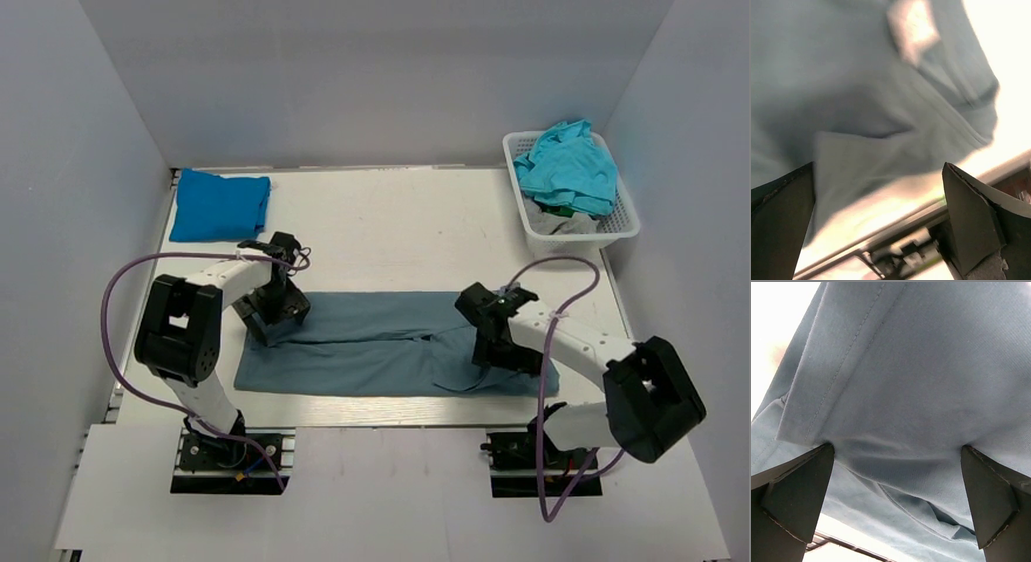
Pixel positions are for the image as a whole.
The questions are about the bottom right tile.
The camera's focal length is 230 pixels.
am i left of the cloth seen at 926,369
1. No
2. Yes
2

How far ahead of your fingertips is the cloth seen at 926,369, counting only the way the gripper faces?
5 mm

